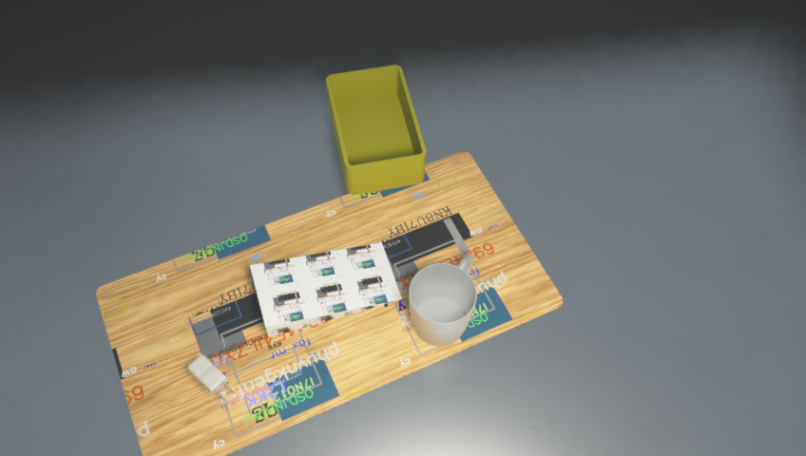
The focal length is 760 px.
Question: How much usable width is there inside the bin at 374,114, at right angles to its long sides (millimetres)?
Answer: 99

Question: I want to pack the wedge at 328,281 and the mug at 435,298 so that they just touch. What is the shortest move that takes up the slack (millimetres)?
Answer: 23

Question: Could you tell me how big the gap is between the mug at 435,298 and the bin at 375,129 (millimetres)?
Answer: 151

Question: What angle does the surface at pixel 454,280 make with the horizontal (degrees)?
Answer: 87

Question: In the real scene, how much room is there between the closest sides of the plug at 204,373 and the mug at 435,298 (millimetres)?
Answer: 221

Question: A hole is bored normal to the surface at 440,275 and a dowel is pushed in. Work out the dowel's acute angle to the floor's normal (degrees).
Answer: 87

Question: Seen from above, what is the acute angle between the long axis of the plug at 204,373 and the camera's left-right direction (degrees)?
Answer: 42

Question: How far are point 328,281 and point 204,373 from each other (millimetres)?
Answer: 183

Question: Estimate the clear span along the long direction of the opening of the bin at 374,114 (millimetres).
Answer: 156

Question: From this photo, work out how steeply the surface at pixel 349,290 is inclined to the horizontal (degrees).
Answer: 10

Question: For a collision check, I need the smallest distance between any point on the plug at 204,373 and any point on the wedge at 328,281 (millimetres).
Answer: 70

